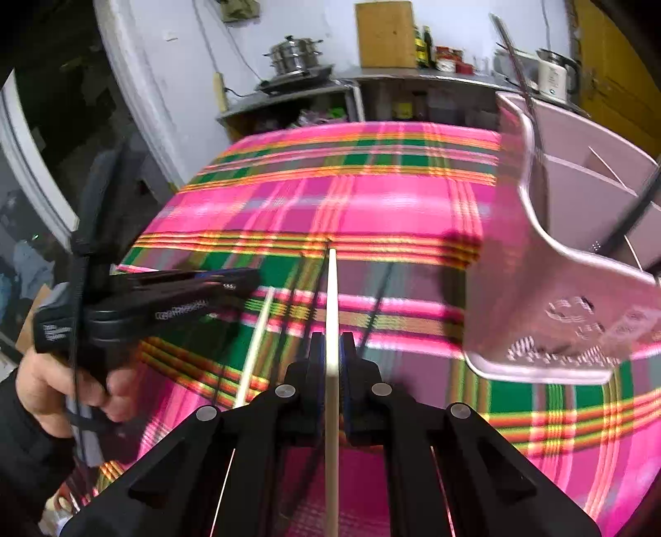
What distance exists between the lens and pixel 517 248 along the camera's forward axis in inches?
3.25

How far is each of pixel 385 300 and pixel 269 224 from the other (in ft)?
0.512

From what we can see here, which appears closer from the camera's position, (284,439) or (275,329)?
(284,439)

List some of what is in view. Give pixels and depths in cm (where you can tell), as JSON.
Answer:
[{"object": "pink caddy", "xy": [553, 313]}, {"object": "pale chopstick", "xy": [332, 298], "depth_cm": 14.9}]

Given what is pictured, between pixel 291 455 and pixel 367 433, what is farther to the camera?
pixel 291 455

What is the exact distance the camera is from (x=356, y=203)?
26.0 centimetres

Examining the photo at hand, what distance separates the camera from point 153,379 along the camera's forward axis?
0.178m

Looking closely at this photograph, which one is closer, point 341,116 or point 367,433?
point 367,433

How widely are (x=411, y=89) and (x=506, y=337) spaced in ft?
4.683

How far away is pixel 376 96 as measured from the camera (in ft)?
3.546

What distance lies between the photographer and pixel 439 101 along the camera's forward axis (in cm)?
102.1

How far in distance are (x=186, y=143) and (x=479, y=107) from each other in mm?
1549

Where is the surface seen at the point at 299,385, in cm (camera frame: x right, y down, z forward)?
(-1.0, 3.8, 8.4)

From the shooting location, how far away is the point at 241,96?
3.821 ft

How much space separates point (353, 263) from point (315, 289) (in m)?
0.039

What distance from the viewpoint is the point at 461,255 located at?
0.193 m

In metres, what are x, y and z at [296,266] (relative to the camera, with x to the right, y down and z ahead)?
(-0.029, -0.010, 0.224)

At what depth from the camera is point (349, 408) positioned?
0.076 metres
